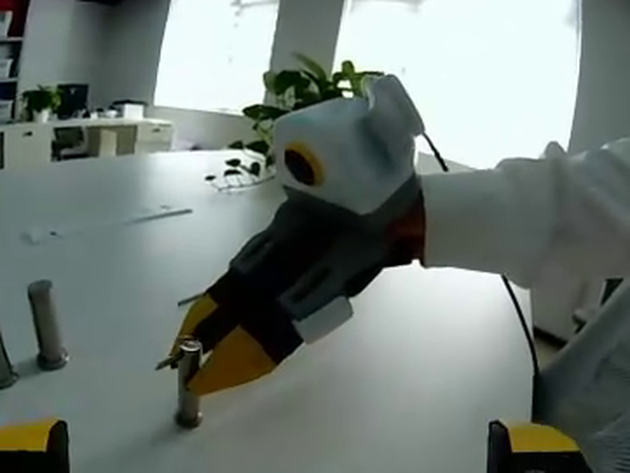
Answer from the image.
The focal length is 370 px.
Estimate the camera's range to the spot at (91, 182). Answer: about 70.3 cm
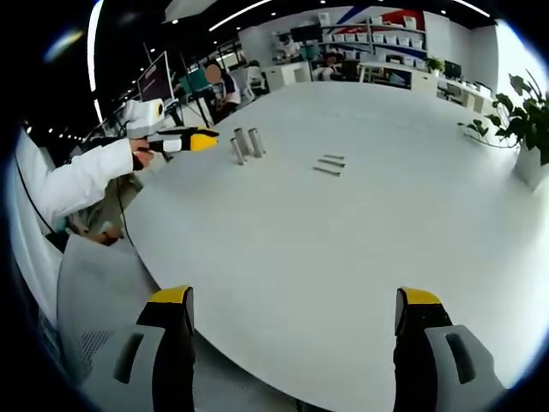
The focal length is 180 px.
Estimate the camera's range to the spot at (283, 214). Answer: about 26.5 cm
